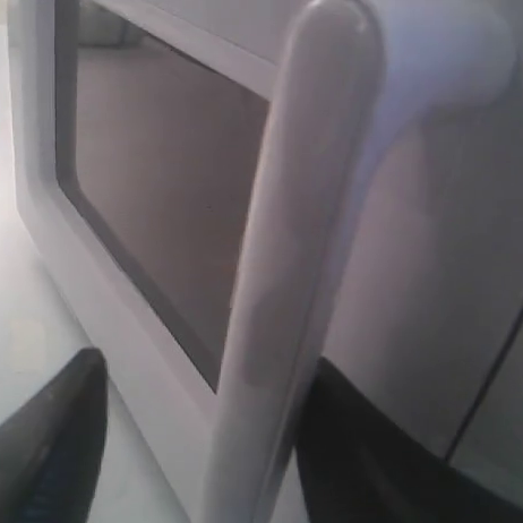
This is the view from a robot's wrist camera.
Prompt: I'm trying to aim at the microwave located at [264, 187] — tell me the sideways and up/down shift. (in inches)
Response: right by 0.4 inches, then up by 1.9 inches

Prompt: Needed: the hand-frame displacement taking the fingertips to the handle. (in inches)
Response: right by 0.9 inches, then up by 2.7 inches, then back by 0.8 inches

